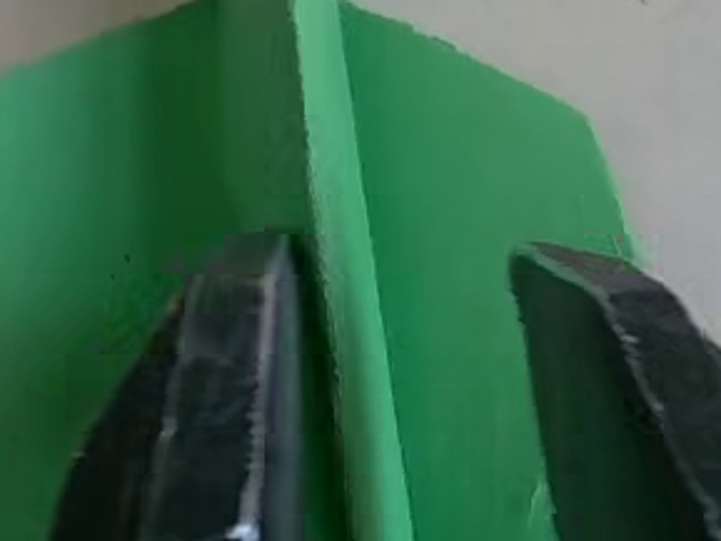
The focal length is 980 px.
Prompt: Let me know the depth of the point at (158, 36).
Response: 15.2 centimeters

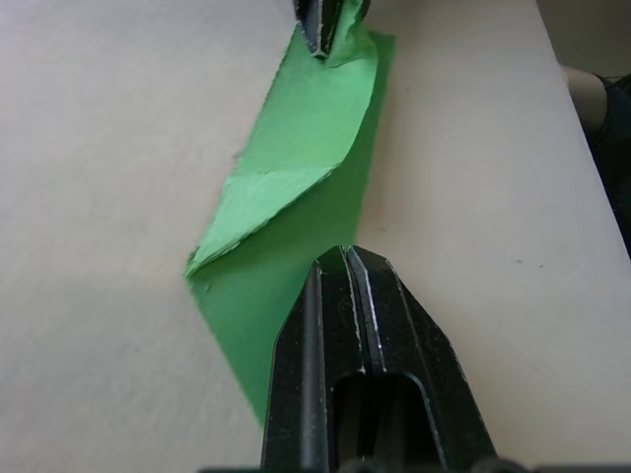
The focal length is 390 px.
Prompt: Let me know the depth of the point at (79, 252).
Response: 10.3 centimeters

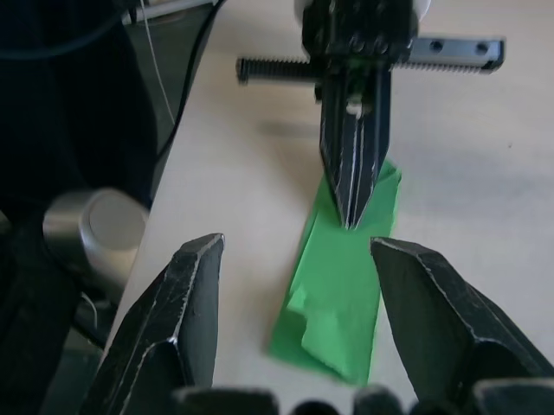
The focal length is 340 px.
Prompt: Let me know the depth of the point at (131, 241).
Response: 31.4 centimeters

